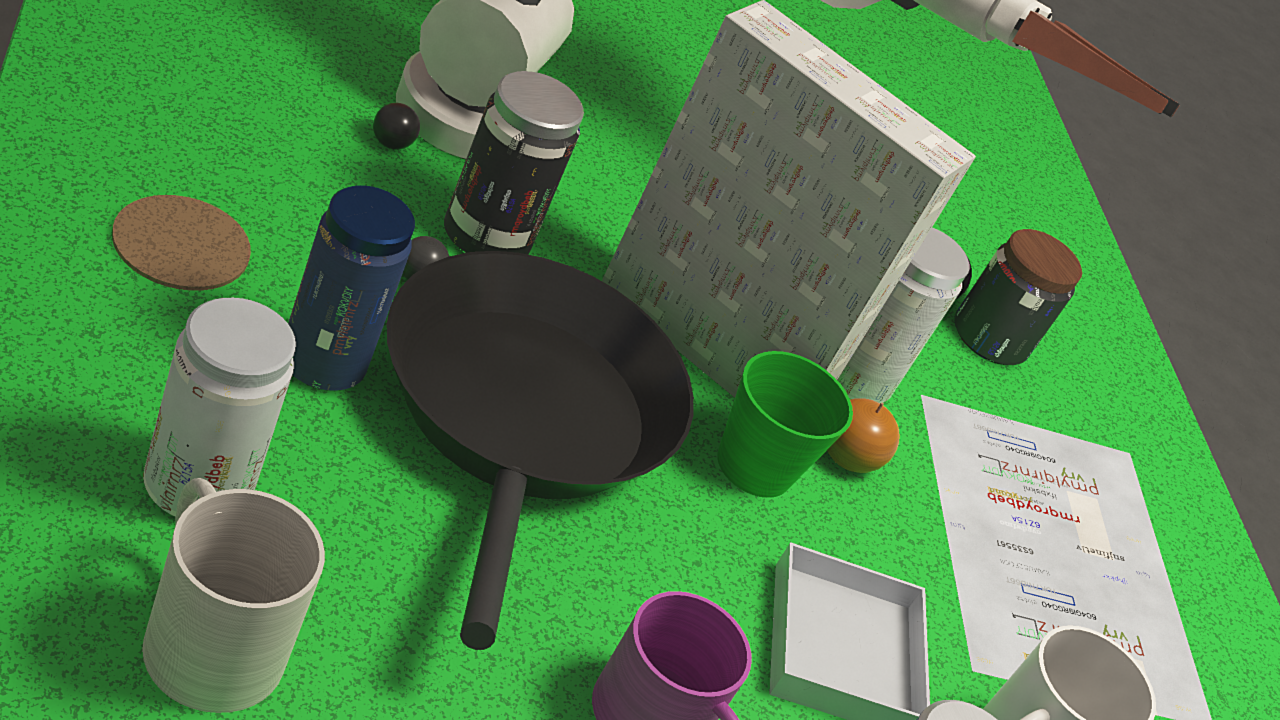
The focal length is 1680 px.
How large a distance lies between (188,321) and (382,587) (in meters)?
0.221

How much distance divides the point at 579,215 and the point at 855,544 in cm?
38.8

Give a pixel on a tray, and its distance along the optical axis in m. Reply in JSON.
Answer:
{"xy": [848, 639], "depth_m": 1.220}

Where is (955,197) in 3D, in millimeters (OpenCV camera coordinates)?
(324, -167, 1727)

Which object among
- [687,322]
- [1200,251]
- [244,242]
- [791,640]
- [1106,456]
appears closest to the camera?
[791,640]

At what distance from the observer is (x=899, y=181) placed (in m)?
1.205

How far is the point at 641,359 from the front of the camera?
1.328 meters

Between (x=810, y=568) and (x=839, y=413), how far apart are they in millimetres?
123

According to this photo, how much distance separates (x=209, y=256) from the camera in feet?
4.138

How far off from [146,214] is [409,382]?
240 millimetres

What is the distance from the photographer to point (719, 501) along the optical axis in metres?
1.278

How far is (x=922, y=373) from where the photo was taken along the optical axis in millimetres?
1489

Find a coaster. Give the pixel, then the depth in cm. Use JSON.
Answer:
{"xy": [181, 242], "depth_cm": 126.1}

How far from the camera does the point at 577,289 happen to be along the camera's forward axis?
134.3 cm

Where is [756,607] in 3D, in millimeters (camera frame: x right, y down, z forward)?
(84, 178, 1213)

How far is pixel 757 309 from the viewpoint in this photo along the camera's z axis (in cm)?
132.3

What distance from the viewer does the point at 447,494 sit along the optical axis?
1.183m

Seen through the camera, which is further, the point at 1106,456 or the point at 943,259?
the point at 1106,456

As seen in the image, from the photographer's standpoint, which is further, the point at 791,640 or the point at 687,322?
the point at 687,322
